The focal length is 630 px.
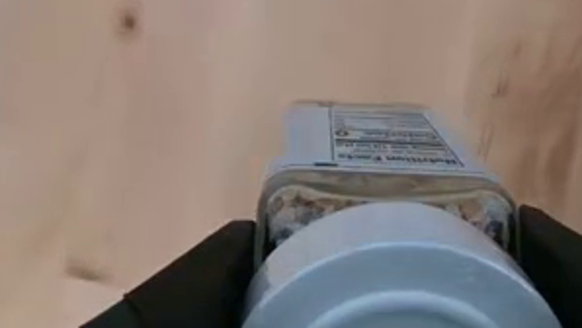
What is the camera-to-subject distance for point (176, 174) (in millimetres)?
240

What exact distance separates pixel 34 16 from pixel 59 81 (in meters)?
0.026

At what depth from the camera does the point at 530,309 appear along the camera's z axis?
0.072 metres

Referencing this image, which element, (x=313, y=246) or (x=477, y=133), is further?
(x=477, y=133)

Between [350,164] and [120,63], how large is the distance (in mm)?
160

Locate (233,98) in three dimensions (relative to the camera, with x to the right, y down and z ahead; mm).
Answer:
(-21, -25, 238)

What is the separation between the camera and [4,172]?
24.2 centimetres

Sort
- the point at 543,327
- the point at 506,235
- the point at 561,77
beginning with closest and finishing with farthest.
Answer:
the point at 543,327 → the point at 506,235 → the point at 561,77

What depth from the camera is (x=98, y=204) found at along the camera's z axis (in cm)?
24.1

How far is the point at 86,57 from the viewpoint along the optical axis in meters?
0.240

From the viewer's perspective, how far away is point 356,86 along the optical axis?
0.777ft

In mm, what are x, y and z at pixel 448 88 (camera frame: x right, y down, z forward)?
(59, -29, 236)

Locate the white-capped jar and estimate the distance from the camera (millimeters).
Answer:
(391, 299), 72 millimeters

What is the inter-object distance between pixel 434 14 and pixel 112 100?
12.6 centimetres

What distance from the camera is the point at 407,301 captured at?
0.235 ft

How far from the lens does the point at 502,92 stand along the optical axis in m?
0.235
